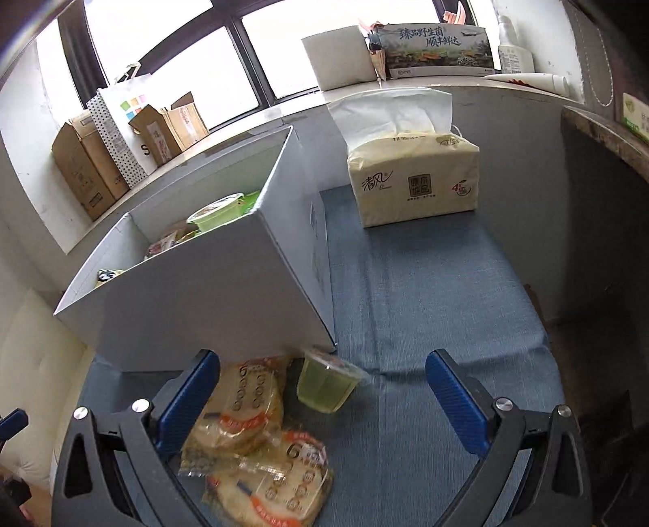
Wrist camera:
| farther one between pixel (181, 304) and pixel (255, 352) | Pixel (255, 352) |
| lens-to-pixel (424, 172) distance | 20.5 centimeters |
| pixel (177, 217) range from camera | 30.5 centimeters |
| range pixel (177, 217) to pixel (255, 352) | 24.9 centimeters |
